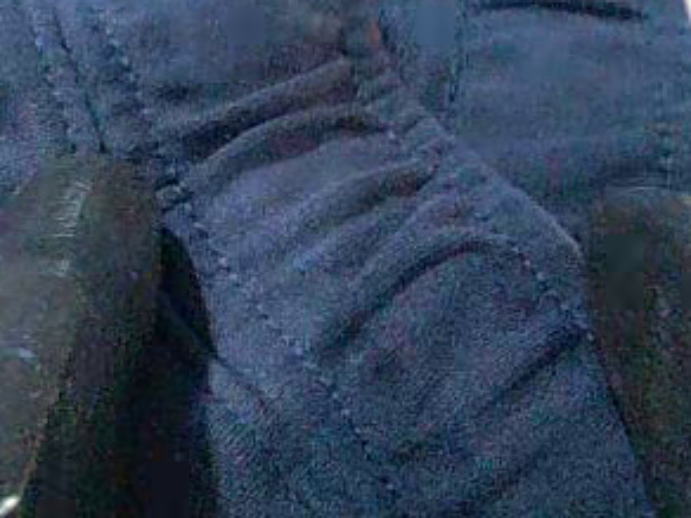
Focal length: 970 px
Input: Camera-to-spot at (398, 36) range, in mm?
Output: 133 millimeters
Input: Distance from camera to the spot at (202, 275): does it exceed 300 millimeters? Reply YES or NO.
Output: NO
Input: From where this photo was taken, how far away is the spot at (687, 218), in mm?
Output: 84 millimeters
Input: Find the distance between the spot at (543, 112) and the spot at (687, 218). Use mm.
Output: 41 millimeters
Input: Check: the spot at (543, 112) nearer than 60 millimeters to camera? Reply YES or NO.
Output: NO
Input: What is the depth value of the spot at (467, 285), in mm?
Output: 106 millimeters
